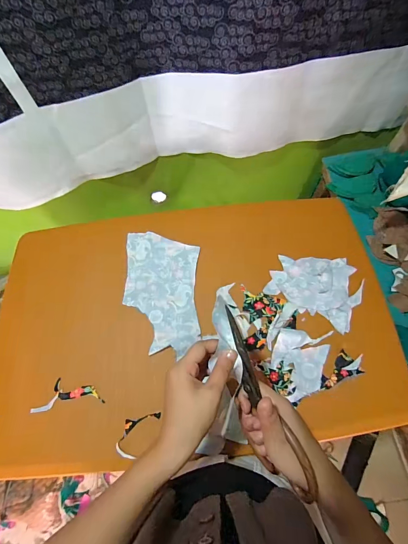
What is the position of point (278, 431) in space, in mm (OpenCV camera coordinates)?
(68, 145, 267)

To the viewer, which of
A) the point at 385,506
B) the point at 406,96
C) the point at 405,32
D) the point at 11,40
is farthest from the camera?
the point at 385,506

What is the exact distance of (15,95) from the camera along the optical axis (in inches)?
22.25

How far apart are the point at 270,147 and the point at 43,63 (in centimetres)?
56.1

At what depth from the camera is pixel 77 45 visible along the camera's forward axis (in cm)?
52.2

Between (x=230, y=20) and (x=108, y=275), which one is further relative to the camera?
(x=108, y=275)

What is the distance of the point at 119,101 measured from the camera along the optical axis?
65.2 cm

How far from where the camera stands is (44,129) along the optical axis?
0.635 m

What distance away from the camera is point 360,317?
0.602m

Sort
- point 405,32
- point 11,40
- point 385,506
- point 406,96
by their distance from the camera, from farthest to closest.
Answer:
point 385,506
point 406,96
point 405,32
point 11,40

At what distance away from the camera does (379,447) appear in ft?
3.379

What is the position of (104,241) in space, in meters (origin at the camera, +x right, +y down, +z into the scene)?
(-0.251, -0.077, 0.738)

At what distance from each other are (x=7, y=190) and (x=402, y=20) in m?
0.942

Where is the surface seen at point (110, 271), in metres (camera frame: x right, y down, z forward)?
(-0.230, -0.001, 0.725)

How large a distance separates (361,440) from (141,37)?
1319 millimetres

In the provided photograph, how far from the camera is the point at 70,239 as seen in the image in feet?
2.307

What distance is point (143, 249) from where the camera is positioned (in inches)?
24.71

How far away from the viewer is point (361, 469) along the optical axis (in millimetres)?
1017

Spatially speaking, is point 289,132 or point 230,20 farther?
point 289,132

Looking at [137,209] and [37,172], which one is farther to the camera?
[137,209]

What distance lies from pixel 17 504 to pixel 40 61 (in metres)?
1.079

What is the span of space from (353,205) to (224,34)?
49.7 centimetres

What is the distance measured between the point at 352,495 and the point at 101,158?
0.810m
